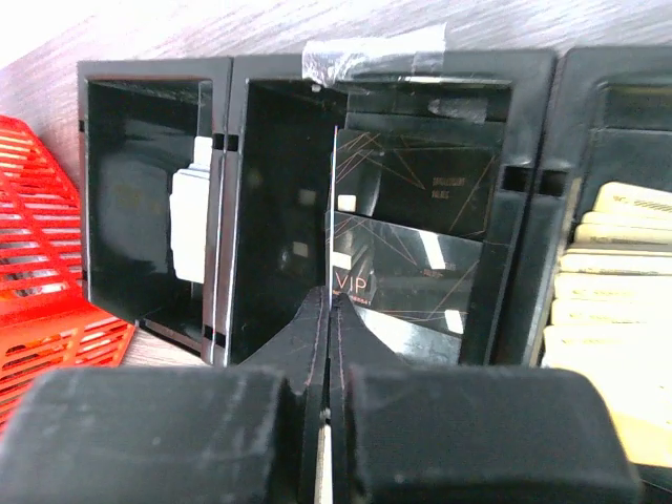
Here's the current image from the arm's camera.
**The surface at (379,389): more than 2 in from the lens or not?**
No.

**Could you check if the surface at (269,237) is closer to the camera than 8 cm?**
No.

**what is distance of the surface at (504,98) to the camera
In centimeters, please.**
12.7 cm.

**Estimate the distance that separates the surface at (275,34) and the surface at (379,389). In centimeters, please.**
25.9 cm.

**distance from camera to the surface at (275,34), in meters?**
0.246 m.

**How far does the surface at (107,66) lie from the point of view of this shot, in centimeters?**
20.8 cm.

